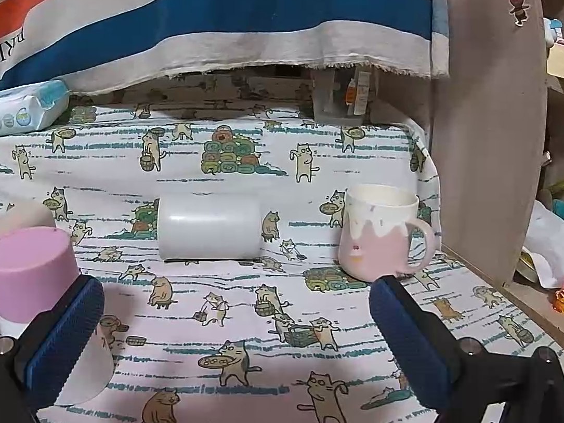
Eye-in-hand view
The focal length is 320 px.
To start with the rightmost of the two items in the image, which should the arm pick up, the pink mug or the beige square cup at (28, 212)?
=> the pink mug
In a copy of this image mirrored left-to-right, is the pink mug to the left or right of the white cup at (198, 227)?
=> left
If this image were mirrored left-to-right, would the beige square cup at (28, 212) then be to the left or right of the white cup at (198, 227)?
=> right
